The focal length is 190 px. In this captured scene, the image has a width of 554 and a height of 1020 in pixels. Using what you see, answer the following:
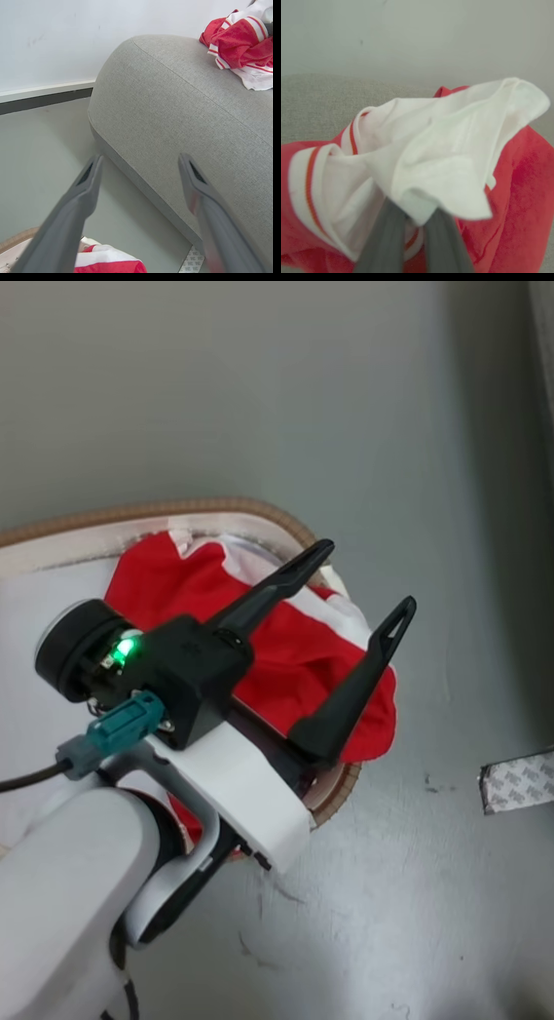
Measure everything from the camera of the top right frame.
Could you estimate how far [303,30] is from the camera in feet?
1.192

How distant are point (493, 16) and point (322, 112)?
371 millimetres

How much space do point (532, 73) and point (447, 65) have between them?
0.233m

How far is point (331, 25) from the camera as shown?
1.191 feet

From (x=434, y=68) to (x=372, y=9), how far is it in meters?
0.180

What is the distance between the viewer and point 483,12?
1.203 feet

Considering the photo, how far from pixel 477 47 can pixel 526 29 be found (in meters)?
0.102

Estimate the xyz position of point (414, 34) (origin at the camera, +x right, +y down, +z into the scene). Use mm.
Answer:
(-7, -209, 393)

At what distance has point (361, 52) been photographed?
0.414 metres

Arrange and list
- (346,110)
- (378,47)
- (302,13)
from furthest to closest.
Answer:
(378,47), (302,13), (346,110)

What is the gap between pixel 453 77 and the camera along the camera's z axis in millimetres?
491

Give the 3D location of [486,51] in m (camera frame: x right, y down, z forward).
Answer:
(0.158, -0.195, 0.436)

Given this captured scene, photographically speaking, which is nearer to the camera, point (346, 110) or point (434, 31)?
point (346, 110)

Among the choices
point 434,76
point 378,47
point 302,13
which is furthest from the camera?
point 434,76

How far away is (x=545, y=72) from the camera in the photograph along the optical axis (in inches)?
19.29

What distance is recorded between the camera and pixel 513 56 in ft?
1.472

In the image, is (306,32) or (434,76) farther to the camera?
(434,76)

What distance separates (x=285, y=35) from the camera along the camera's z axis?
1.203 feet

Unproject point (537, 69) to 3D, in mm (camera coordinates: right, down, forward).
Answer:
(311, -173, 482)

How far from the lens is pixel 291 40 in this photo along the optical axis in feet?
1.235

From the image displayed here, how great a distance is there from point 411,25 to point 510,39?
0.722 feet

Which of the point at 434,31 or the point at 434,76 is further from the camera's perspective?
the point at 434,76

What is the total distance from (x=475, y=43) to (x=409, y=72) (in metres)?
0.162
